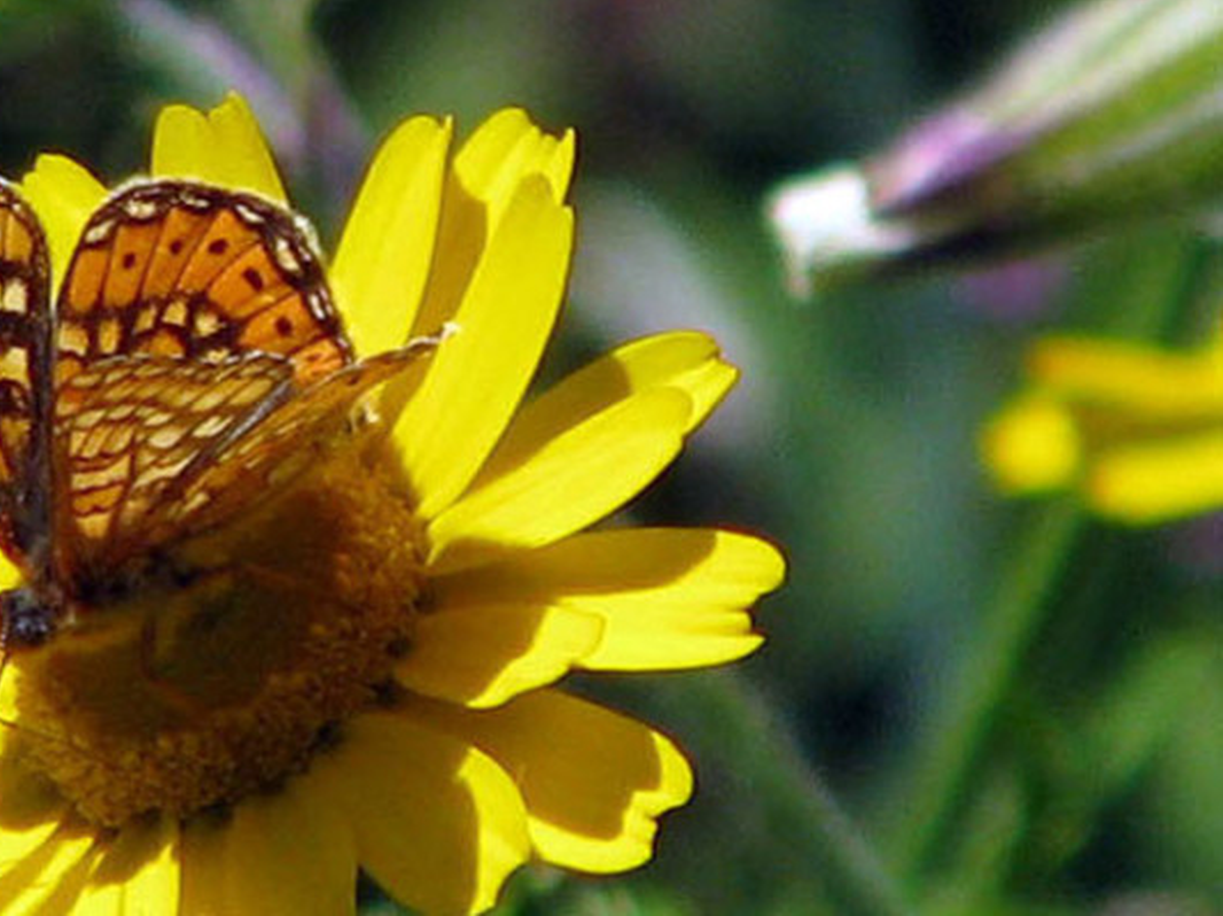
Prompt: Measure longest side of the flower center disc. Answer in millimeters. Roughly is fine.
Response: 16 millimetres

